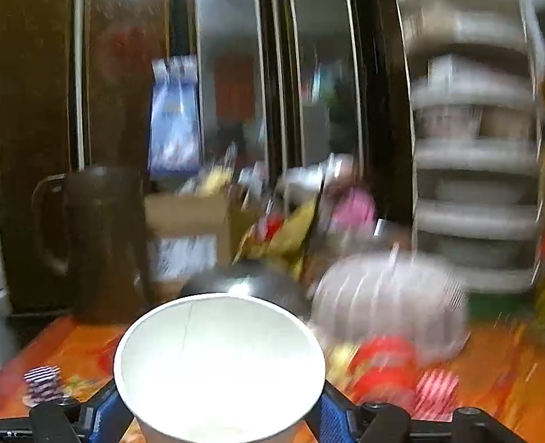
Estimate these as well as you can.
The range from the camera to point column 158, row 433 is 9.4 cm.
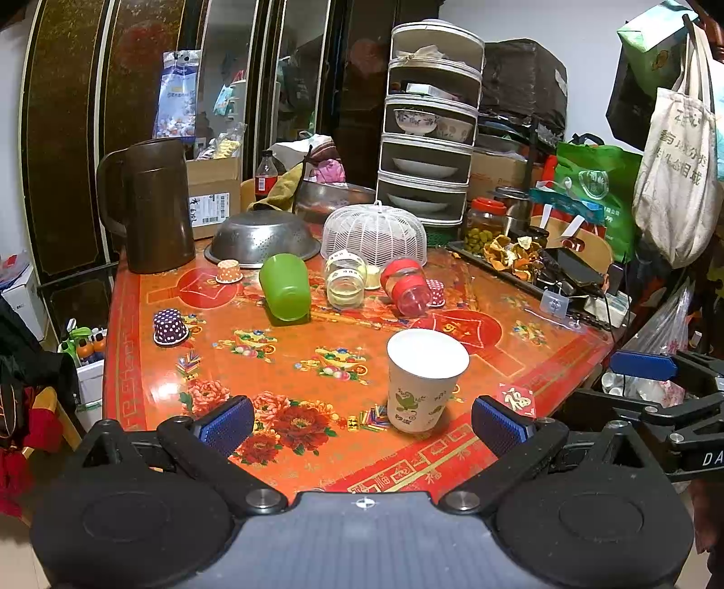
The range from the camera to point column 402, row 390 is 27.0 cm.
